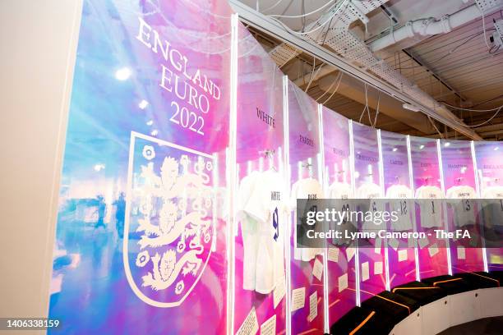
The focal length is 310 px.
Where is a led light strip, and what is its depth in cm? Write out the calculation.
Pixel: (354, 192)
Edges: (349, 120), (357, 305)
Size in pixels = √((357 - 349)² + (305 - 120)²) = 185 px
Physical size ≈ 189.1 cm
Depth = focal length × physical size / size in pixels = 310 × 189.1 / 185 = 316.9 cm
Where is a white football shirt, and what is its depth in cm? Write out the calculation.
Pixel: (263, 229)
Edges: (261, 293), (265, 172)
Size in pixels = √((265 - 261)² + (293 - 172)²) = 121 px
Physical size ≈ 74.6 cm
Depth = focal length × physical size / size in pixels = 310 × 74.6 / 121 = 191.1 cm
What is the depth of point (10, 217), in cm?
106.9
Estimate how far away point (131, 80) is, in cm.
125.6
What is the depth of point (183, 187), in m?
1.406
